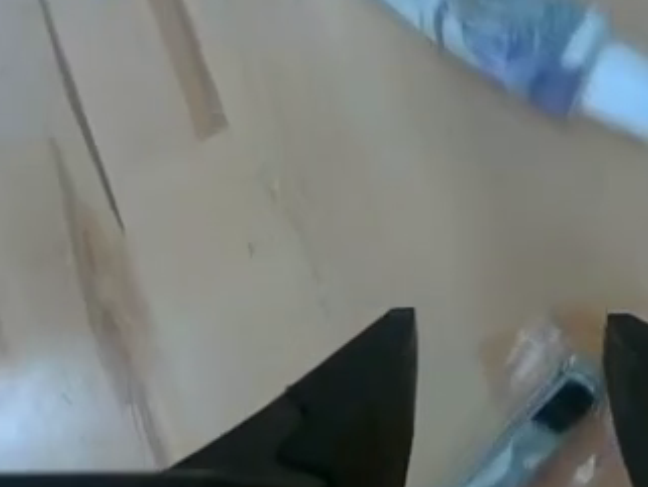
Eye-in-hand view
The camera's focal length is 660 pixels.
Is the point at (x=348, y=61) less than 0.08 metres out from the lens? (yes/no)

No.

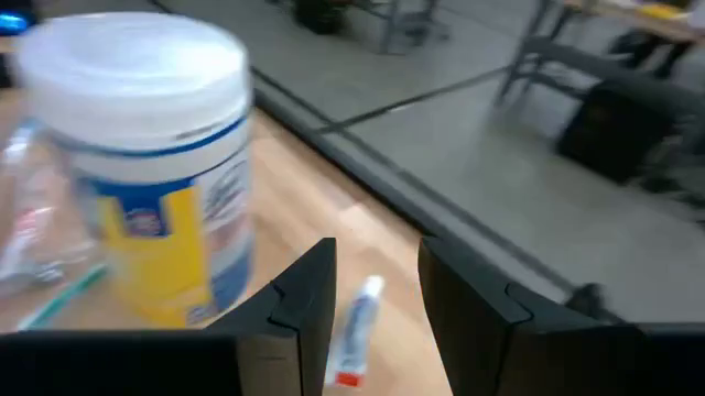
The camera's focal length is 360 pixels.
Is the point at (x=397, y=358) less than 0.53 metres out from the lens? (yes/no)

Yes.

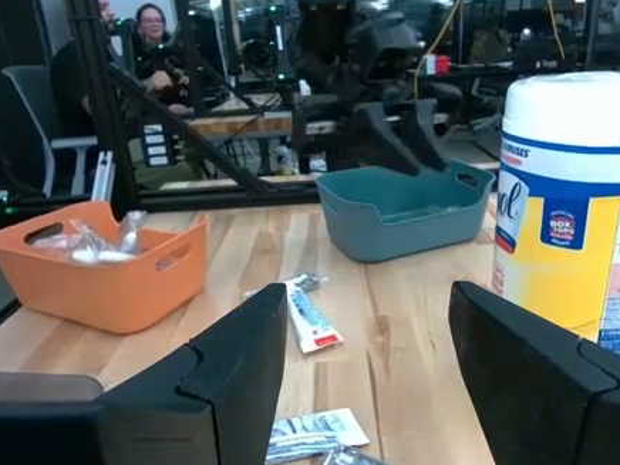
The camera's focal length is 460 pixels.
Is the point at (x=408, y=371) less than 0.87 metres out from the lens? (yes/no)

Yes.

